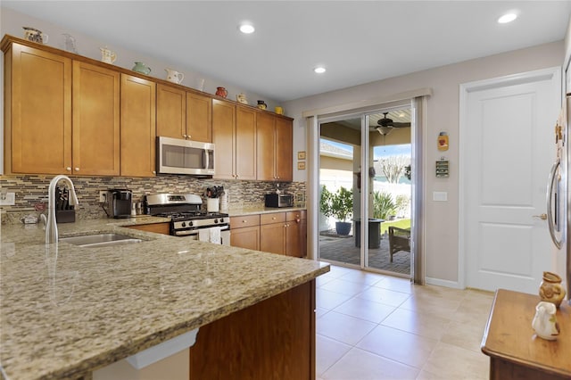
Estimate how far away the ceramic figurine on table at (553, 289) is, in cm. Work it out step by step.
Edges: (556, 273), (556, 307)
Real size ≈ 16.3 cm
Size in pixels = 307 - 273 = 34 px
Focal length ≈ 310 px
Depth = focal length × real size / size in pixels = 310 × 16.3 / 34 = 148.6 cm
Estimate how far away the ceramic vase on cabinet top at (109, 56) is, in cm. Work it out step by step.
Edges: (100, 55), (116, 55)
Real size ≈ 15.2 cm
Size in pixels = 116 - 100 = 16 px
Depth = focal length × real size / size in pixels = 310 × 15.2 / 16 = 294.5 cm
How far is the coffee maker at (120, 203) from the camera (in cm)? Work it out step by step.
Edges: (119, 188), (119, 218)
Real size ≈ 30.4 cm
Size in pixels = 218 - 188 = 30 px
Depth = focal length × real size / size in pixels = 310 × 30.4 / 30 = 314.1 cm
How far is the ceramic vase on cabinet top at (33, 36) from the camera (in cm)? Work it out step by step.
Edges: (23, 31), (48, 37)
Real size ≈ 20.9 cm
Size in pixels = √((48 - 23)² + (37 - 31)²) = 26 px
Depth = focal length × real size / size in pixels = 310 × 20.9 / 26 = 249.2 cm
